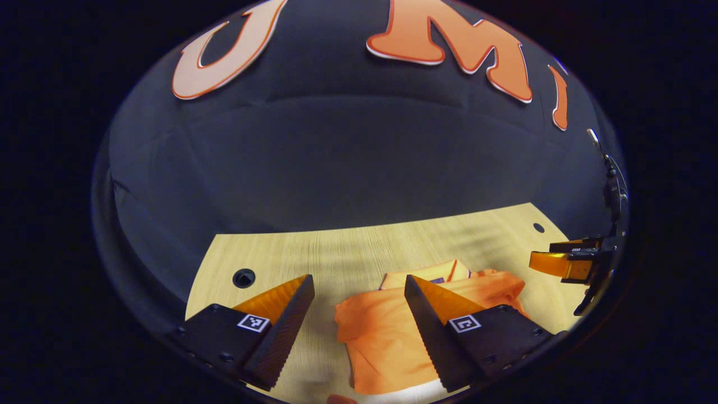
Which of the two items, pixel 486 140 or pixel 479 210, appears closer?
pixel 486 140

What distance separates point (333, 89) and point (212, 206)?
38.6cm

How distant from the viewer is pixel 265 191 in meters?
0.32

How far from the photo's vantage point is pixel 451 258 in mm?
335

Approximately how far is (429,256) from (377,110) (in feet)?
1.09

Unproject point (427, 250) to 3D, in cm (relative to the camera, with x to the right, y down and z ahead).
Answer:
(15.0, 11.1, 36.1)

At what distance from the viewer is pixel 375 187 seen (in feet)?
1.14

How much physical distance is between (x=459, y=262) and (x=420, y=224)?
0.15 meters

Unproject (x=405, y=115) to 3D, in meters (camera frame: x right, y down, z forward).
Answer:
(0.077, -0.165, 0.250)

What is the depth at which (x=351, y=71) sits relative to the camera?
0.19 m

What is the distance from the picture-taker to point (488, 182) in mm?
370

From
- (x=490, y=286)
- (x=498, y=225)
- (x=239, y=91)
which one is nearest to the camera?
(x=239, y=91)

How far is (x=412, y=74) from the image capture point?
7.65 inches

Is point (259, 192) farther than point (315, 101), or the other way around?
point (259, 192)

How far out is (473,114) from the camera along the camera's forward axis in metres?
0.24

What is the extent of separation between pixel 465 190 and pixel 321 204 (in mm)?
339

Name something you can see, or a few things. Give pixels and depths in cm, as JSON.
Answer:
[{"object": "collar", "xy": [438, 273], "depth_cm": 30.1}, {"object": "shirt", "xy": [387, 331], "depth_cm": 19.7}, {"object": "table", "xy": [348, 247], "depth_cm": 37.7}]

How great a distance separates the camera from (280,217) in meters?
0.38
